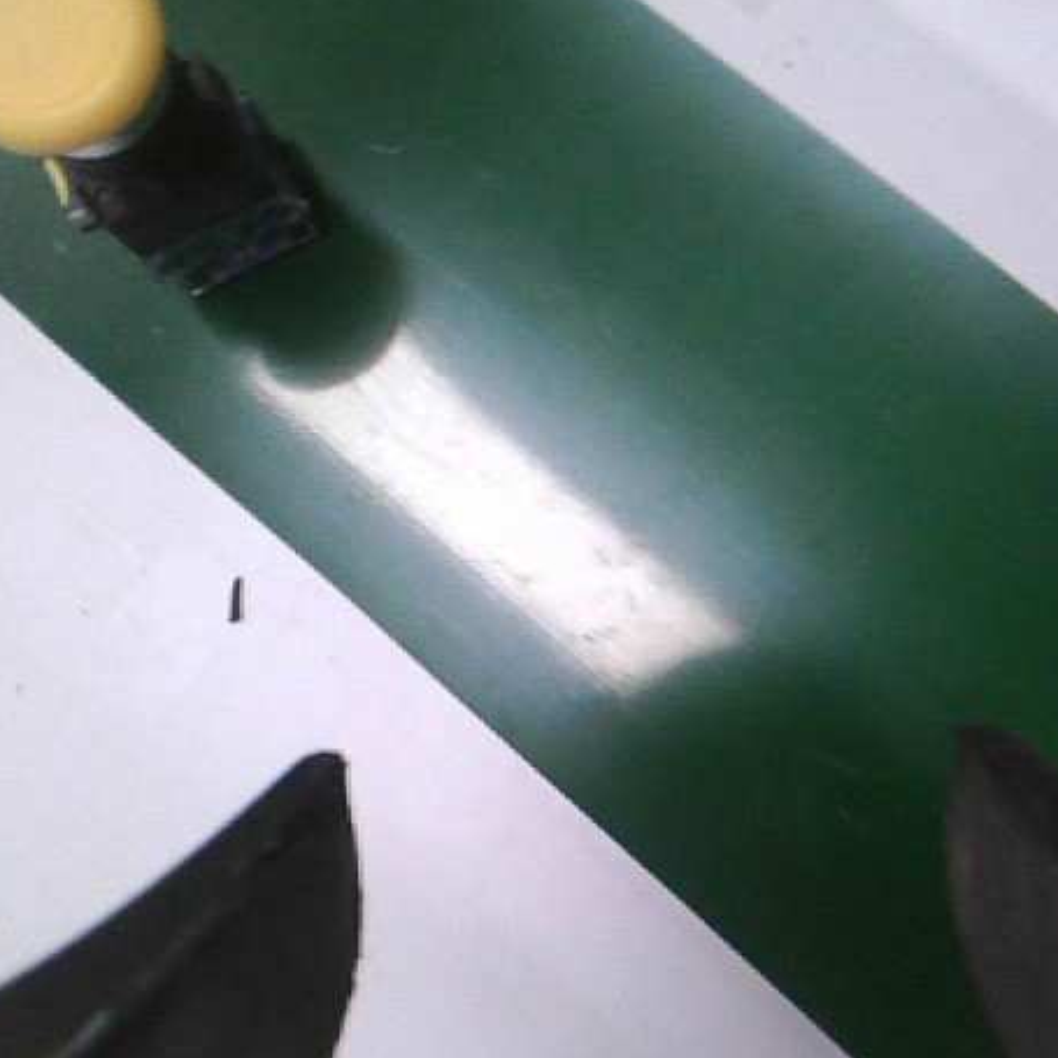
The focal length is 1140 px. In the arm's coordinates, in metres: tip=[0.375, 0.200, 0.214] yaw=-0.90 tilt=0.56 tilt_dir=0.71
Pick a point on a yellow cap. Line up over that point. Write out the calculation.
Yellow cap: pixel (52, 68)
Spot straight below the gripper: (684, 788)
Gap right in the image ~ -0.083 m
Gap up in the image ~ 0.101 m
Image right, in the arm's axes = (cos(yaw), sin(yaw)) = (cos(-0.90), sin(-0.90)) = (0.622, -0.783)
Image up, in the arm's axes = (-sin(yaw), cos(yaw)) = (0.783, 0.622)
Move = gap right * image right + gap up * image up = -0.083 * (0.622, -0.783) + 0.101 * (0.783, 0.622) = (0.027, 0.128) m
New position = tip + move = (0.375, 0.200) + (0.027, 0.128) = (0.402, 0.328) m
Length of the move = sqrt(0.027**2 + 0.128**2) = 0.131 m
Lined up before the move (within 0.02 m)? 0.131 >= 0.02, so no
